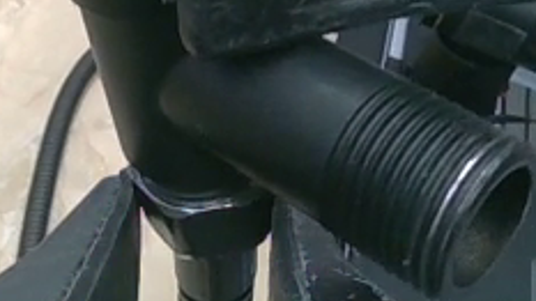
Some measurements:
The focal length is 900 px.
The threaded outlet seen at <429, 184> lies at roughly nine centimetres from the camera.
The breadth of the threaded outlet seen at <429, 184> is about two centimetres.
